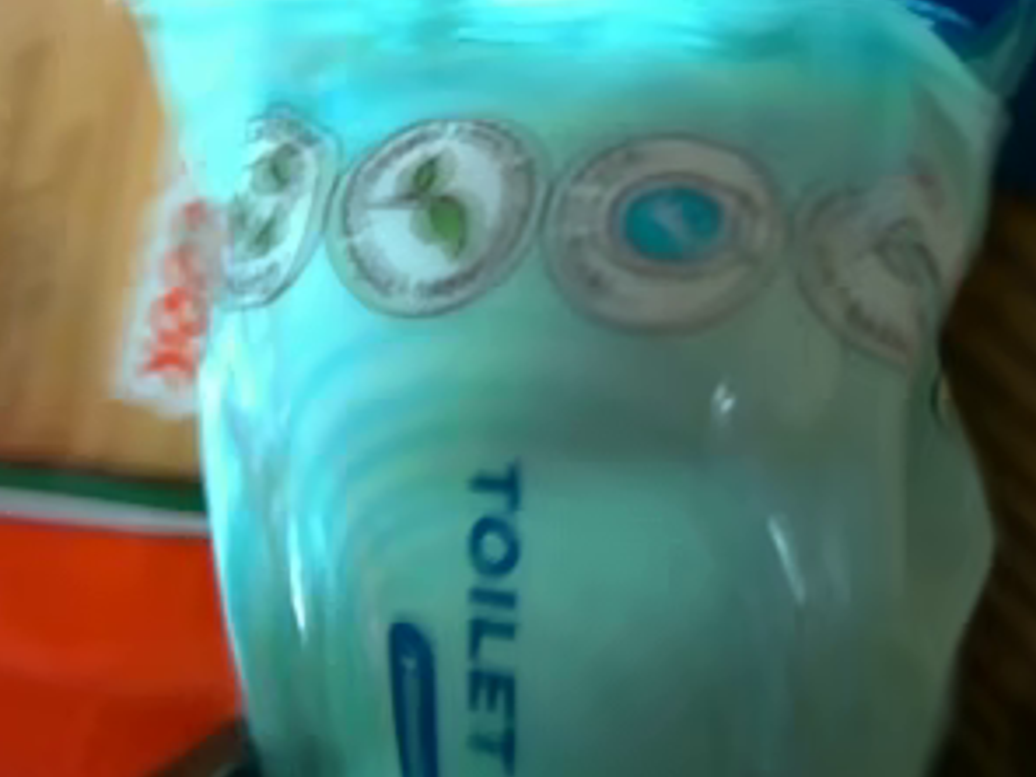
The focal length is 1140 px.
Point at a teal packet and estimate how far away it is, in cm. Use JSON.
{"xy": [593, 162], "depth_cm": 7.2}
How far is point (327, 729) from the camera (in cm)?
7.7
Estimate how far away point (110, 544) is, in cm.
10.3
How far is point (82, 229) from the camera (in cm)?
9.7
